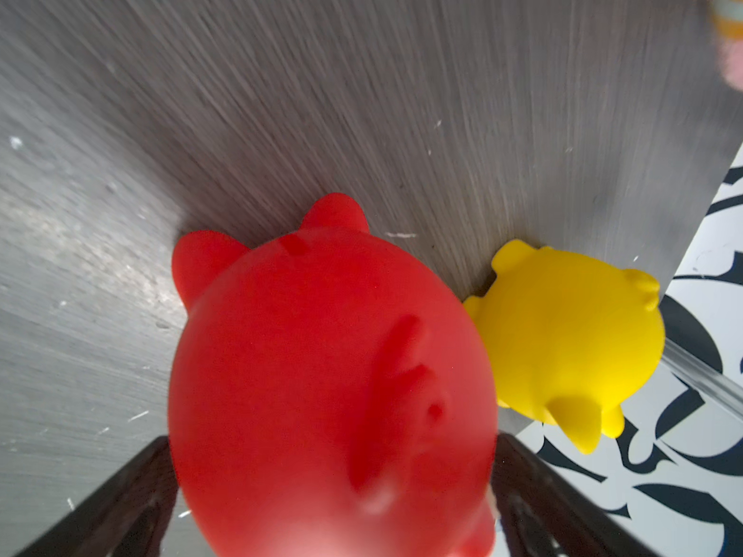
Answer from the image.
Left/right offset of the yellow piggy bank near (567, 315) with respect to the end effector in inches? 5.5 inches to the right
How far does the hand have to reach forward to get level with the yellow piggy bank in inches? ~3.7 inches
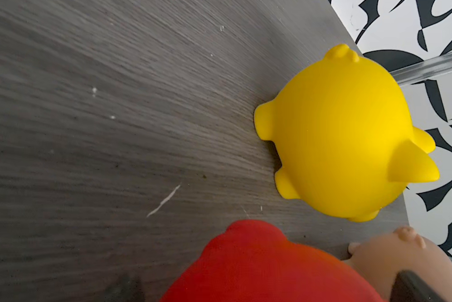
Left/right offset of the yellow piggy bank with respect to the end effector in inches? 2.3 inches to the right
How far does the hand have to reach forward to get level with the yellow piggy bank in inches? ~3.9 inches
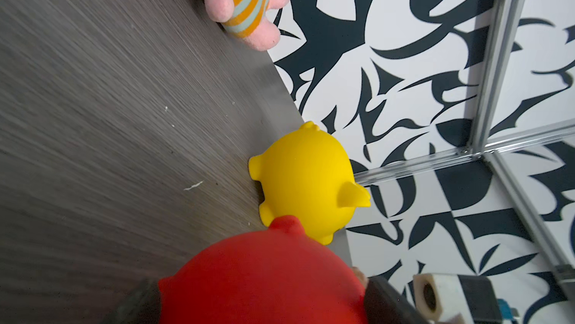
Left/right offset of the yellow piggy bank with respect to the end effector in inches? 1.7 inches to the right
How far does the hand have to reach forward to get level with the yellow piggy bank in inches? ~6.0 inches
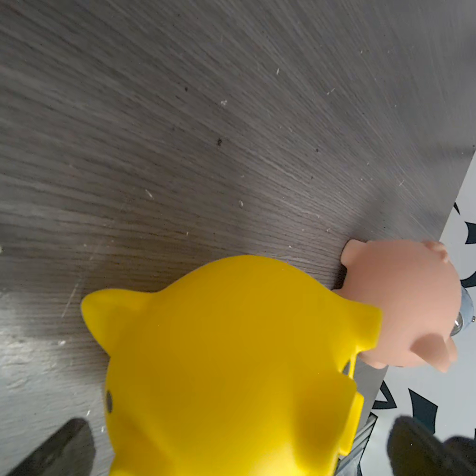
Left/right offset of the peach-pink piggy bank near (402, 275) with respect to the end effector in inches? 5.6 inches to the right
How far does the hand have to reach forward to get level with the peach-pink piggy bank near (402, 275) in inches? ~6.8 inches
